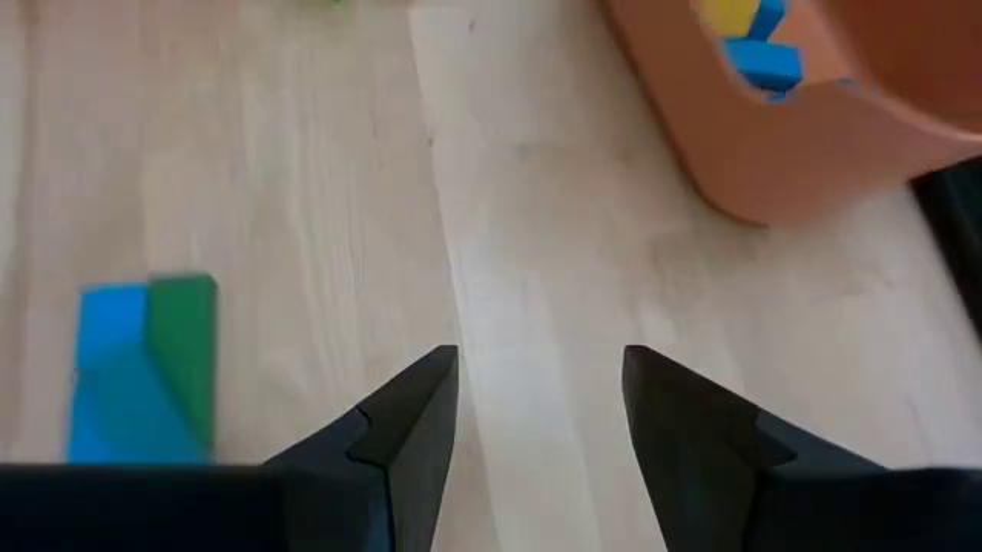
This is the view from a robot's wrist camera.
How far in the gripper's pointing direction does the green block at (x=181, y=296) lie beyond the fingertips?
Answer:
10.0 cm
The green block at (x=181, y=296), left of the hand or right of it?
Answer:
Left
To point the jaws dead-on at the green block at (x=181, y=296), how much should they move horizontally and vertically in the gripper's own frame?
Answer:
14.5 cm left and 2.6 cm down
